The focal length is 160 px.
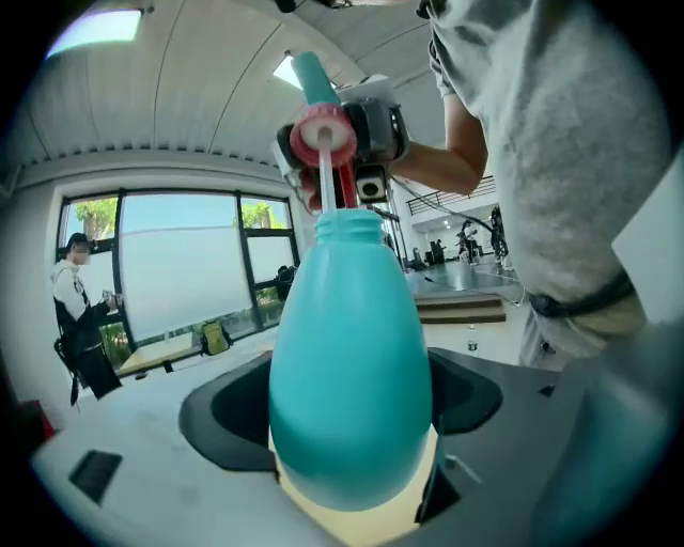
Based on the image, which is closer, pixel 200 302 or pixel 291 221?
pixel 200 302

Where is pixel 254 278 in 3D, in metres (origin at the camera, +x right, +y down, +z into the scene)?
(-1.388, 0.088, 2.275)

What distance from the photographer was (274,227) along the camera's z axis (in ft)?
8.629

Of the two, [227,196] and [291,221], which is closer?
[227,196]

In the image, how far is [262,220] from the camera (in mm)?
2464

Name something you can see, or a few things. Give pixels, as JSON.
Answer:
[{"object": "teal spray bottle", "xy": [347, 364]}, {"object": "white dip tube", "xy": [327, 183]}]

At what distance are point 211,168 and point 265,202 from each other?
1076 mm

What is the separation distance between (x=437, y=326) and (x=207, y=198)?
3685 mm

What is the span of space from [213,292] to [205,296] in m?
0.115

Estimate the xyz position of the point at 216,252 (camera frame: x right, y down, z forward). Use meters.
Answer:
(-1.795, -0.276, 1.885)

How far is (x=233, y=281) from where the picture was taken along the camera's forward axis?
2033mm

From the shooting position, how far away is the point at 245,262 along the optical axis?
218.4 centimetres

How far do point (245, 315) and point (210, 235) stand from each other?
4.097ft

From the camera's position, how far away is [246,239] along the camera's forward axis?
2219 millimetres

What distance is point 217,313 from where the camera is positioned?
5.923ft

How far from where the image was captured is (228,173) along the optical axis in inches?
68.92

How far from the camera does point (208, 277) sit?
5.830ft
